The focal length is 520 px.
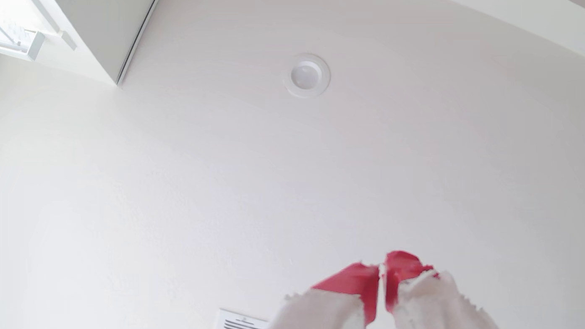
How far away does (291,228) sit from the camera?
0.838 metres

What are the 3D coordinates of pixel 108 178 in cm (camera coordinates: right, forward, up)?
(-32.7, 85.6, -2.5)

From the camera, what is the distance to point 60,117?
87.5cm

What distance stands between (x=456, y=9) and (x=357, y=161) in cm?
35.8

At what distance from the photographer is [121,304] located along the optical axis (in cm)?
82.0

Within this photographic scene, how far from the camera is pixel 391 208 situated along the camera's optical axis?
2.760ft

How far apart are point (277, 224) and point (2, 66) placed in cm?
67.2

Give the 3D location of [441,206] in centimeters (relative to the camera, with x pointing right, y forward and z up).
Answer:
(24.8, 84.1, -7.1)

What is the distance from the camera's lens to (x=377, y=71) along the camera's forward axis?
0.883 m

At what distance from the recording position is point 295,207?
843 mm

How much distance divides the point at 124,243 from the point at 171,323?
0.158m

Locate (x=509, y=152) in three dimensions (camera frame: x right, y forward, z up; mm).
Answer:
(383, 858, 22)

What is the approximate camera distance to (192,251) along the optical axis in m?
0.834

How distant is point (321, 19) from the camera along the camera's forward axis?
899 mm

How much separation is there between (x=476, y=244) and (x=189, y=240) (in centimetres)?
48.2

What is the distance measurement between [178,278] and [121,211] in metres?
0.152

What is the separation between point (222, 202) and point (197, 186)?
5.0cm

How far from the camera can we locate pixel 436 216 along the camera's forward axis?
2.750ft
